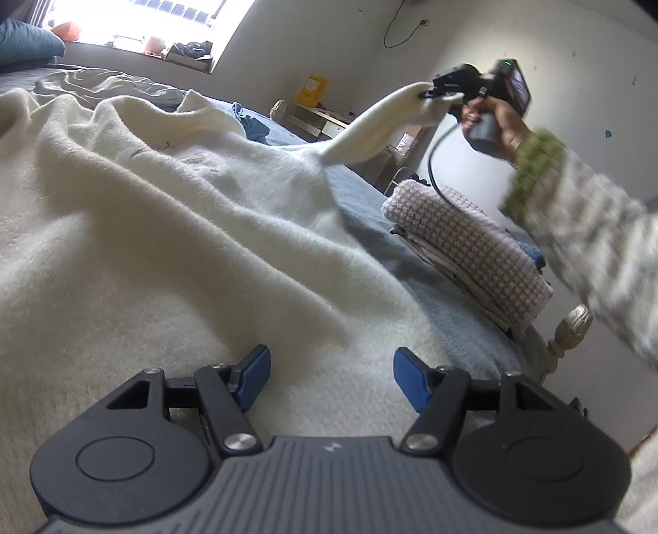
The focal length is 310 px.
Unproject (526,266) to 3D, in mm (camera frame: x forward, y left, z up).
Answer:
(412, -304, 25)

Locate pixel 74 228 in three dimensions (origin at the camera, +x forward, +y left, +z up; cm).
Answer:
(12.8, 14.8, 3.1)

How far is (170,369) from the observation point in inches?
4.79

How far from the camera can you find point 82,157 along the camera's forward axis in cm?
14.5

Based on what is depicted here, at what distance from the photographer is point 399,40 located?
1.98 metres

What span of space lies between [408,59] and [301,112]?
100.5cm

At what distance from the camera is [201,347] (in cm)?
13.8

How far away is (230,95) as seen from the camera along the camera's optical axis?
184.0cm

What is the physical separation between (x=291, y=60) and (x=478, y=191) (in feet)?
5.46

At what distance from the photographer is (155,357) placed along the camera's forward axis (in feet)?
0.40

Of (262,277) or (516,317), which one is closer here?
(262,277)

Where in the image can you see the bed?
(362, 206)

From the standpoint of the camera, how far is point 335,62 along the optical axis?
2.05 metres

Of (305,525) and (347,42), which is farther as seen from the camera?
(347,42)

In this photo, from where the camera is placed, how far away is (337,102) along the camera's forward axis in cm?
230.6

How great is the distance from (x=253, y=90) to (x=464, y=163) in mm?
1591

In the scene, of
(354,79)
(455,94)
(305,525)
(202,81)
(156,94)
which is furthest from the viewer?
(354,79)

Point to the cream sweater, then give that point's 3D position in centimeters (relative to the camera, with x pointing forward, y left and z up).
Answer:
(173, 230), at (15.4, 8.9, 2.9)

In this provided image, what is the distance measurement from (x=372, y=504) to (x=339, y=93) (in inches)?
108.63
